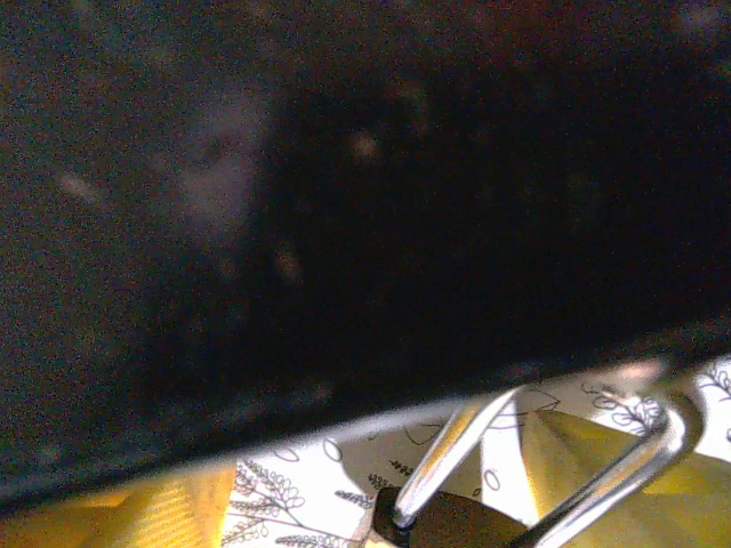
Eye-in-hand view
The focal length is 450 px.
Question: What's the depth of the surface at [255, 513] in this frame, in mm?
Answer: 97 mm

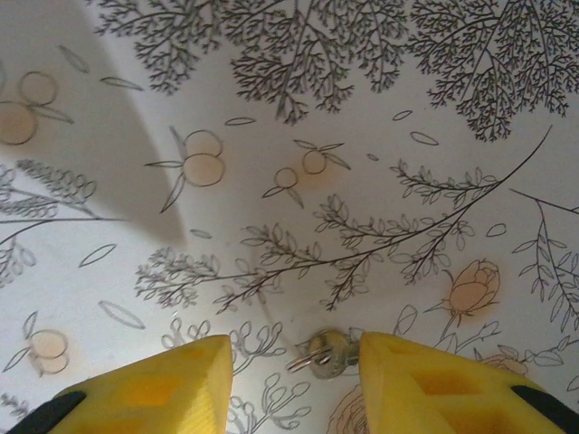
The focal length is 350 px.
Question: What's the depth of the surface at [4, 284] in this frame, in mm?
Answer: 94 mm

